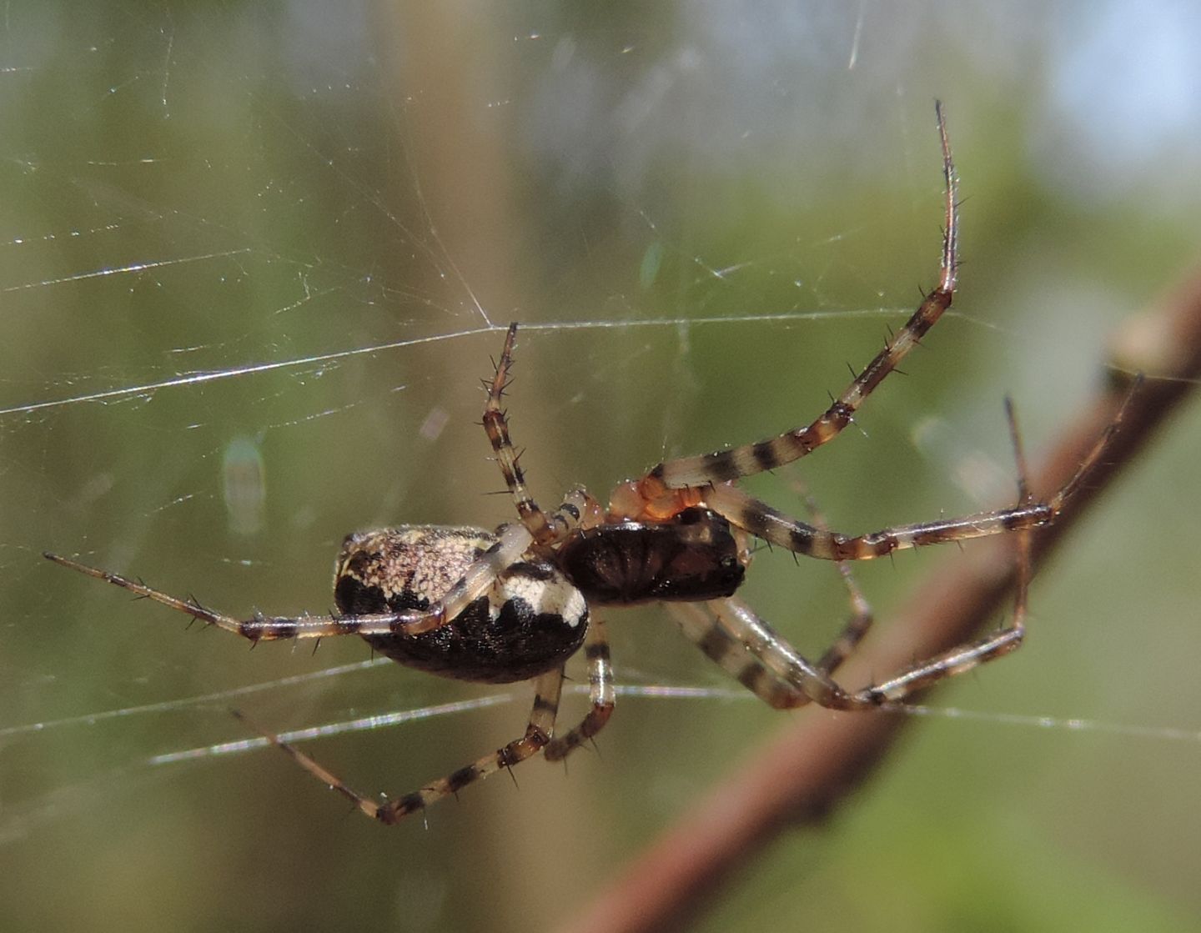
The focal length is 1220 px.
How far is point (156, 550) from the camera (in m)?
0.024
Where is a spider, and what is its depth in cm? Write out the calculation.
Location: (622, 567)
Edge pixels: (53, 559), (1105, 444)
Span in pixels = sqrt((1105 - 53)^2 + (559 - 444)^2) = 1058 px
True span ≈ 1.8 cm
Depth = focal length * true span / span in pixels = 1220 * 1.8 / 1058 = 2.1 cm
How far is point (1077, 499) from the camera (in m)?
0.019
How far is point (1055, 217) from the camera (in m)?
0.027
